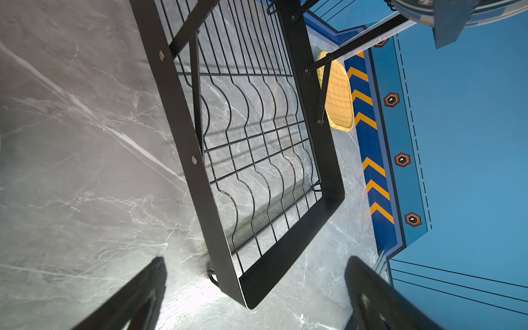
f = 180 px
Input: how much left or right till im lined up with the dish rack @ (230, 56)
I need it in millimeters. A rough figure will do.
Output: Left by 44 mm
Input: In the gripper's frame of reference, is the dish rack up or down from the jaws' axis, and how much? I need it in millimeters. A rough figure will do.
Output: Up by 95 mm
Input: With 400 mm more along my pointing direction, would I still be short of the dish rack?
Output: No
